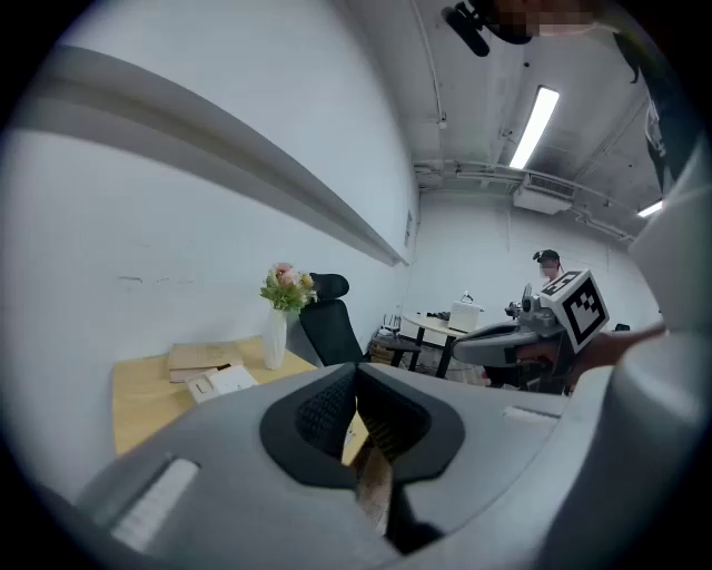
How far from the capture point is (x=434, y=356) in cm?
268.3

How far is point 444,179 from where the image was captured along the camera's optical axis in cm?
284.2

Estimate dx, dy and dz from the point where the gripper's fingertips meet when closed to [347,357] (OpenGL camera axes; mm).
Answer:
(-64, -410, -873)

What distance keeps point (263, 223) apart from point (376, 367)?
75.4 cm

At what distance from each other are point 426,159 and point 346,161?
2.33 meters

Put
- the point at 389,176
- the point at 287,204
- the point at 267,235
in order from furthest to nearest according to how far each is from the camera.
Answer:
the point at 389,176, the point at 287,204, the point at 267,235

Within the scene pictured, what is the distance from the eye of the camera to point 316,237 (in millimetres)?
972

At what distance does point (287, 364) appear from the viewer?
1.832 ft

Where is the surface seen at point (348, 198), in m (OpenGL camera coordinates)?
(-0.046, 0.488, -0.911)

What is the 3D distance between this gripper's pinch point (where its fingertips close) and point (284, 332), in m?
0.49

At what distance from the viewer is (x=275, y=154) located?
49.2 centimetres

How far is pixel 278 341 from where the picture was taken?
497 mm

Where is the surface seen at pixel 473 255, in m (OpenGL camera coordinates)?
(2.304, 0.543, -2.911)

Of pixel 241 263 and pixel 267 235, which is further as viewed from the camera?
pixel 267 235

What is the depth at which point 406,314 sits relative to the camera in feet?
6.51

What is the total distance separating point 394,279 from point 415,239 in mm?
1087

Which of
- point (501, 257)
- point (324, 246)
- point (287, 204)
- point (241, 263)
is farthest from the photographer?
point (501, 257)

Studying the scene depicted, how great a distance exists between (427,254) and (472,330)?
6.908 ft

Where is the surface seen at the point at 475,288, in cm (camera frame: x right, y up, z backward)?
(231.3, -11.6, -287.2)

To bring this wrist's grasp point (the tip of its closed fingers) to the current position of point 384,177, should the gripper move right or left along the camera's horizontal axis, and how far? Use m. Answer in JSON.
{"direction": "right", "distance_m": 0.241}

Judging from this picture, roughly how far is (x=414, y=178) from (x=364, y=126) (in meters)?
2.07

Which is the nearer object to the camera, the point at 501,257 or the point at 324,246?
the point at 324,246

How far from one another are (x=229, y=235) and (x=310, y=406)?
69.2 cm

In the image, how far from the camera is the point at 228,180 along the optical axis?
46.6 cm

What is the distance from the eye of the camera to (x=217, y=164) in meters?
0.41

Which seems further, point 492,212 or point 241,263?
point 492,212

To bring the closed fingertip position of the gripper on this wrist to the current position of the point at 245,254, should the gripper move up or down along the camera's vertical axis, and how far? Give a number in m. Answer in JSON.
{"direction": "up", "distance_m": 0.169}
